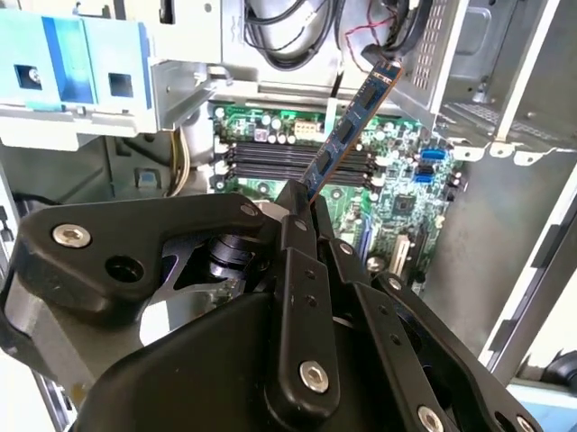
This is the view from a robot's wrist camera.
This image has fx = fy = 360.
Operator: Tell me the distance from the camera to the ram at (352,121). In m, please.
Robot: 0.146
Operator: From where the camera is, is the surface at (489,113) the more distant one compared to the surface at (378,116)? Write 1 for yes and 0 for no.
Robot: 0
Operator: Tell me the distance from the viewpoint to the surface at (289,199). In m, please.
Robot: 0.145
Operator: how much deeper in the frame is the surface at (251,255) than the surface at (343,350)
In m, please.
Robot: 0.033
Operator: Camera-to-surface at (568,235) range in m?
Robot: 0.205
